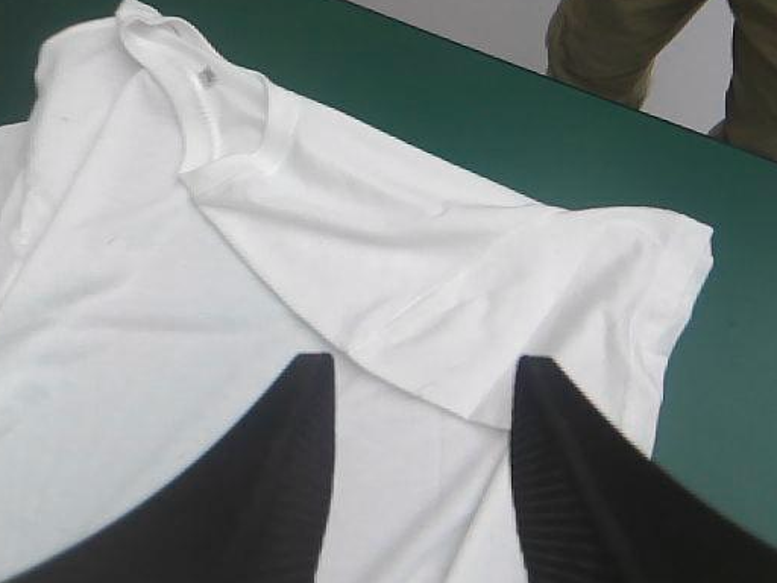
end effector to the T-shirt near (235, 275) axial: 14.5 in.
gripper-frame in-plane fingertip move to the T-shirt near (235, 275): Left by 5.0 in, down by 6.0 in.
